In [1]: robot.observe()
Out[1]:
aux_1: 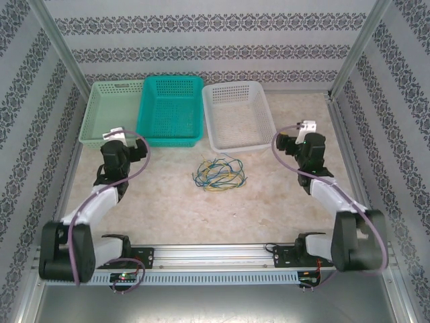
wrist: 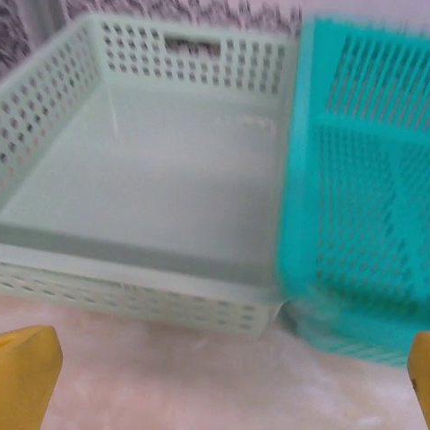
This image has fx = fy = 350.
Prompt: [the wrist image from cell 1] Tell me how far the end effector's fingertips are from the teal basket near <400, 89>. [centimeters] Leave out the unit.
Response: 39.4

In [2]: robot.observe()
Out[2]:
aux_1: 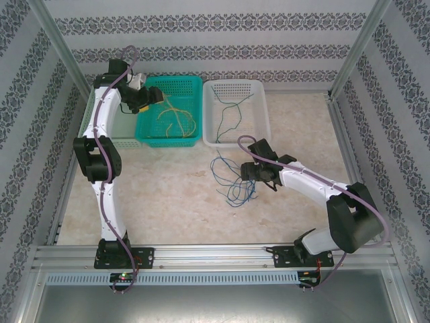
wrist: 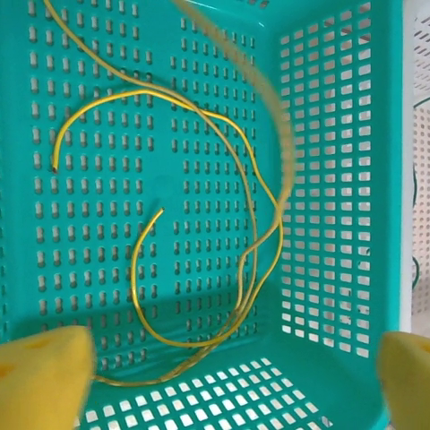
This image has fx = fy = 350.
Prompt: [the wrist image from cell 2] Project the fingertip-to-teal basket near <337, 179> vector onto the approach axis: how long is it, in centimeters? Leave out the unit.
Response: 18.0

